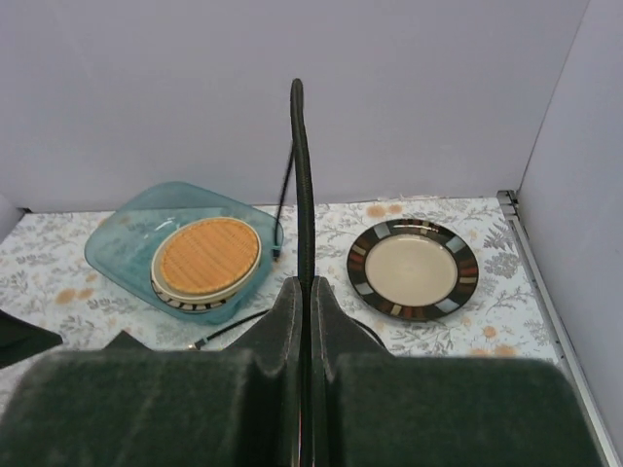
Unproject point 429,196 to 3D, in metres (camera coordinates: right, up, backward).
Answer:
(0.254, 0.090, -0.823)

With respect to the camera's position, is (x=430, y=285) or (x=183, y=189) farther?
(x=183, y=189)

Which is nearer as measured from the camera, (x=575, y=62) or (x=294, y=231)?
(x=575, y=62)

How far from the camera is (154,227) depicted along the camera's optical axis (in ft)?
2.720

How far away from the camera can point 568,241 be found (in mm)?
607

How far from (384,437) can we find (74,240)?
3.203ft

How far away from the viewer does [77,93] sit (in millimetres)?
712

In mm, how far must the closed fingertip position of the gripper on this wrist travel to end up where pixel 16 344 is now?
437

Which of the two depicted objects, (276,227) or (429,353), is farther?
(276,227)

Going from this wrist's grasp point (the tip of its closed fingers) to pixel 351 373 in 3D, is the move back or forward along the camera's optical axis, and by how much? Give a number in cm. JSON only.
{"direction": "back", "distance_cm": 11.1}

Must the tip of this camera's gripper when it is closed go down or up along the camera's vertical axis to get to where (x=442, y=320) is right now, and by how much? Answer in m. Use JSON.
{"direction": "down", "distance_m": 0.115}

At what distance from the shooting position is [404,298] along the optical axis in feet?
2.106

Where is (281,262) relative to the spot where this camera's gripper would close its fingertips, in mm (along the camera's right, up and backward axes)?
(-56, -28, -588)

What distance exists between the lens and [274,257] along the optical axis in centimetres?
71.6

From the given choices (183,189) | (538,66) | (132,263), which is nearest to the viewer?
(538,66)

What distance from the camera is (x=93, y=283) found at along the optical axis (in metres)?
0.751

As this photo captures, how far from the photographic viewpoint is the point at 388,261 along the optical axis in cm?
69.8

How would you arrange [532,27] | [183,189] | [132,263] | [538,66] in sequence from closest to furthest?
[532,27], [538,66], [132,263], [183,189]

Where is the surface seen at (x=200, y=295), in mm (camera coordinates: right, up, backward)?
(-185, -95, -632)

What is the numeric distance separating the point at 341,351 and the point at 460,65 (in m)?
0.674

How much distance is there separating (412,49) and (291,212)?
1.282 feet

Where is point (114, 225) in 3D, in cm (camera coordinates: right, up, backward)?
(-39.8, 2.5, -76.6)

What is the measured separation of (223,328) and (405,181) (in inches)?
18.38

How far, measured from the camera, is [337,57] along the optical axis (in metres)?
0.634

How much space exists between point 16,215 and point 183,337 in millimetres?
655

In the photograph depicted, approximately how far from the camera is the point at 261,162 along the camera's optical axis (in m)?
0.797

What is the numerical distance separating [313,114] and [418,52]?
0.676 feet
